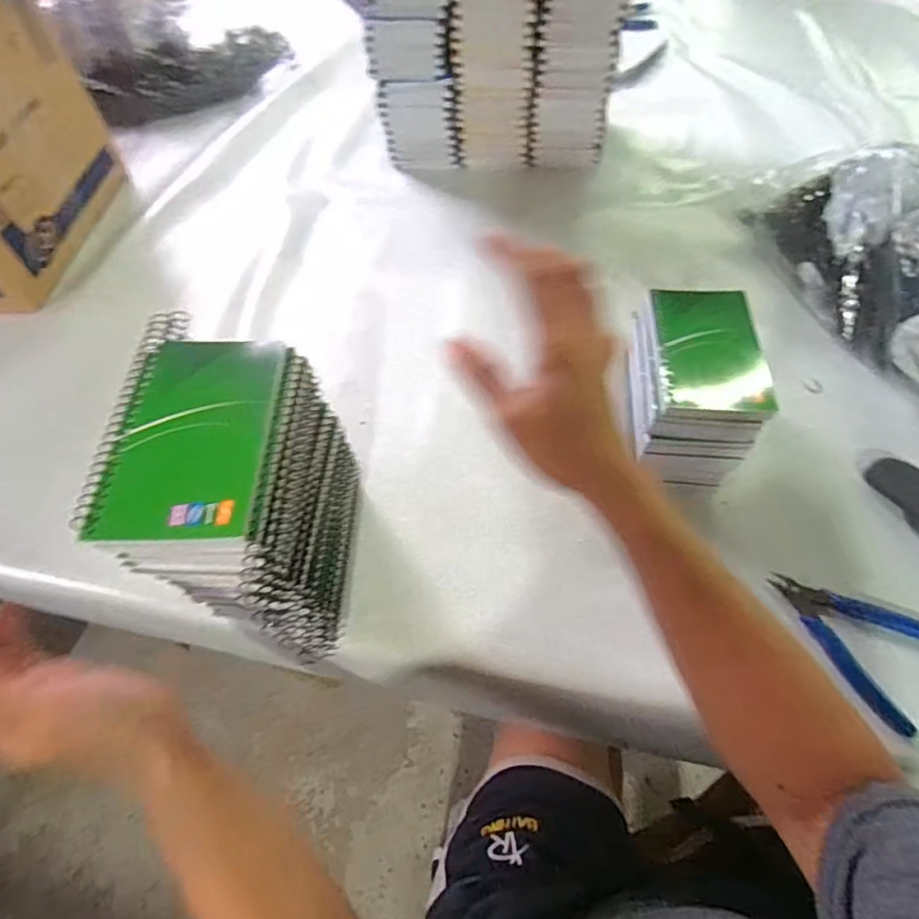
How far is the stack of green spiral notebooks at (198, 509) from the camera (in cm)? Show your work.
Opposite edges: (98, 443), (354, 544)
Real span ≈ 19.0 cm
Apparent span = √((354 − 98)² + (544 − 443)²) = 275 px
Focal length ≈ 570 px
Depth = focal length × real span / apparent span = 570 × 19.0 / 275 = 39.4 cm
